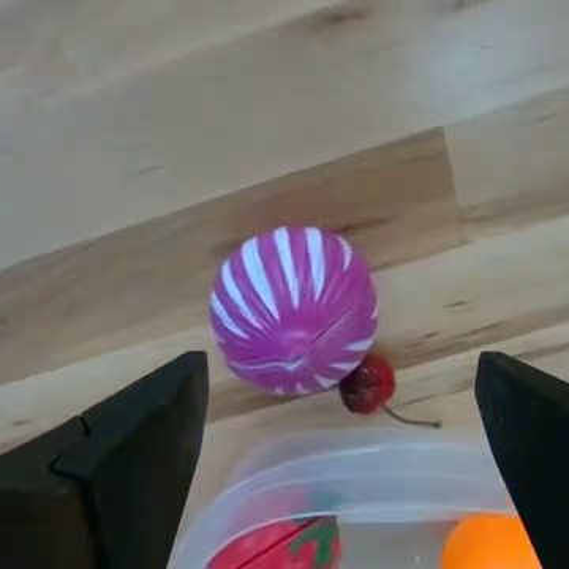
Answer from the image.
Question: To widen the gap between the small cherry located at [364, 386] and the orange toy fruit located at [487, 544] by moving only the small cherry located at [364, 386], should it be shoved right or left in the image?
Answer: left

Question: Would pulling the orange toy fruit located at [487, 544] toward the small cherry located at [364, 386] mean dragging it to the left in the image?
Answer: yes

